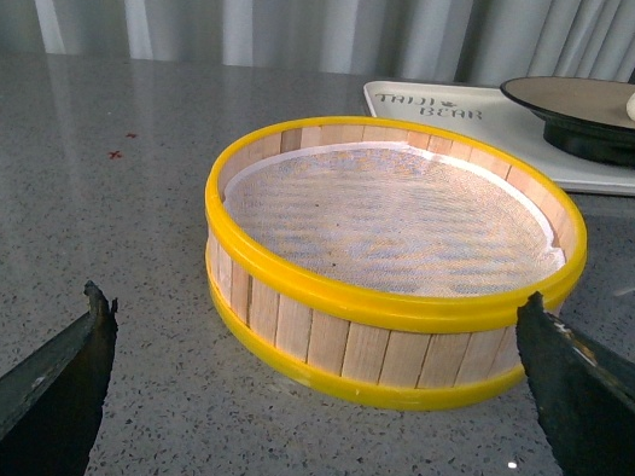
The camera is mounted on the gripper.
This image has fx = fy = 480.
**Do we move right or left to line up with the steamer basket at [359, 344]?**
right

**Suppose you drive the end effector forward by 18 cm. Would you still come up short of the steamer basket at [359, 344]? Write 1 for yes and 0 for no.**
0

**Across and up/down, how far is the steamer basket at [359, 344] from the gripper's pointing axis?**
right by 3.2 cm, down by 8.8 cm

